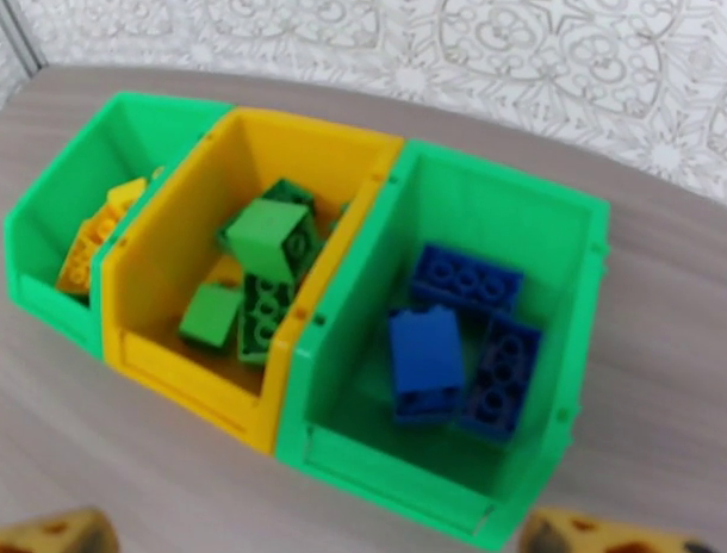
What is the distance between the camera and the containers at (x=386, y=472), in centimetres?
About 21.5cm from the camera.
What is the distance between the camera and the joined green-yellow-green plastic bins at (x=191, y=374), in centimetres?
About 24.3cm from the camera.
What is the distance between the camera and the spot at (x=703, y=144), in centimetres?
About 33.4cm from the camera.
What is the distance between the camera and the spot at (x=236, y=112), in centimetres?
About 30.4cm from the camera.
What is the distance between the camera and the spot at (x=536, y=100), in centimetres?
About 39.1cm from the camera.
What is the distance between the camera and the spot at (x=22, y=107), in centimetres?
About 51.4cm from the camera.
